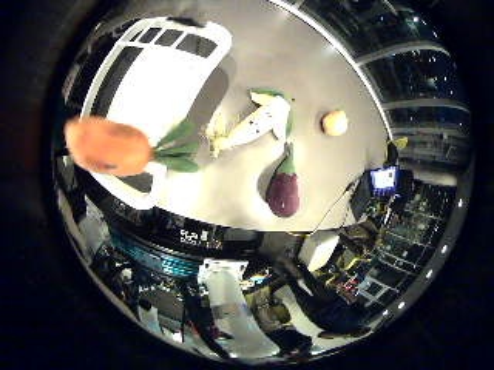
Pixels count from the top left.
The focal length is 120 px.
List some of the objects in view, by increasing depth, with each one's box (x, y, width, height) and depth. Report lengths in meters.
1. purple eggplant: [266, 143, 33, 74]; 0.277 m
2. yellow round fruit: [321, 109, 28, 27]; 0.342 m

